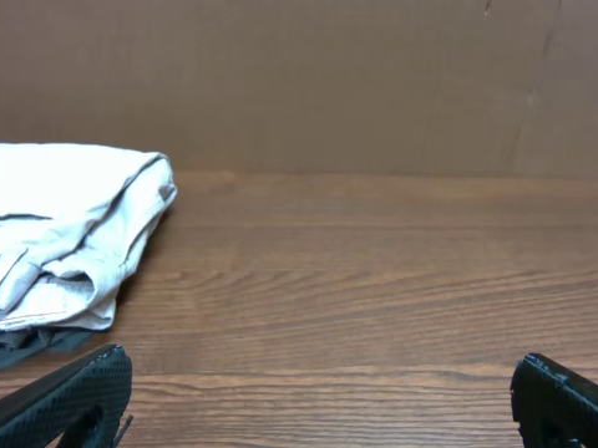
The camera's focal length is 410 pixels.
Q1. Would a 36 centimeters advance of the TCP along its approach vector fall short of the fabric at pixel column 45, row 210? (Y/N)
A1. N

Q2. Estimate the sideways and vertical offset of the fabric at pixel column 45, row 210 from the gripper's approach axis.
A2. 9.6 inches to the left; 2.8 inches down

